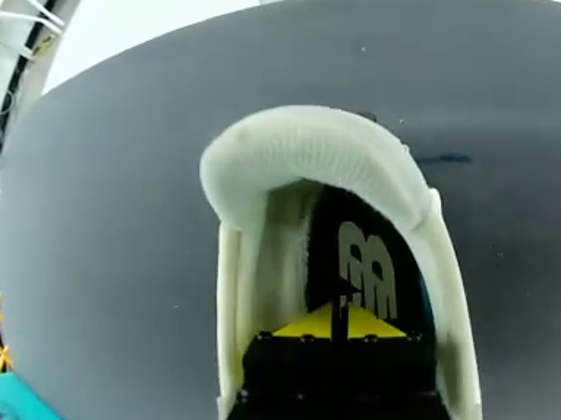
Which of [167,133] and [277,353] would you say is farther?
[167,133]

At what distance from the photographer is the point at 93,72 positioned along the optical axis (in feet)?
0.869

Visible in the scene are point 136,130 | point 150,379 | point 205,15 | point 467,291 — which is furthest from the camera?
point 205,15

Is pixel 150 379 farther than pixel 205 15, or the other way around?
pixel 205 15

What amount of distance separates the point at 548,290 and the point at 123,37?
79.21 inches

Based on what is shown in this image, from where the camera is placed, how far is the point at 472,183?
0.472ft

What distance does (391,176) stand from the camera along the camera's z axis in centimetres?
7.5

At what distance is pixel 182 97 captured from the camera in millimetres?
213

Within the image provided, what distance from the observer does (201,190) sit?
19.5 cm

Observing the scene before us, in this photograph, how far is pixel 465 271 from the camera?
140 mm

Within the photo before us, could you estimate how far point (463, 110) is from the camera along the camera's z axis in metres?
0.149

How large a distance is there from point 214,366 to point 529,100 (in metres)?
0.264

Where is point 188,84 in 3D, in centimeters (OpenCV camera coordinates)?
(-7.3, -9.3, 21.3)

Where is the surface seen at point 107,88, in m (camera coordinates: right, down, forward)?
(-0.174, -0.111, 0.249)

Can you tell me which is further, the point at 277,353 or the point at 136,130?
the point at 136,130

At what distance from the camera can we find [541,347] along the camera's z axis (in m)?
0.118

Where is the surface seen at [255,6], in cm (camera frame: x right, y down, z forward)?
(-2.7, -16.0, 20.7)

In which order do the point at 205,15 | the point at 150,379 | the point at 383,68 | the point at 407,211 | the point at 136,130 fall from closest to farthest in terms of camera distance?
the point at 407,211 < the point at 383,68 < the point at 150,379 < the point at 136,130 < the point at 205,15

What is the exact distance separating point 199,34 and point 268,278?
0.211 m

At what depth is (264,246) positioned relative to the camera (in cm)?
10.5

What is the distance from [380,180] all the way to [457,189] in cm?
9.8

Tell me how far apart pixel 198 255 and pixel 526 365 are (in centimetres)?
21.2

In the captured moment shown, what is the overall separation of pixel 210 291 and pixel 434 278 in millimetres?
142
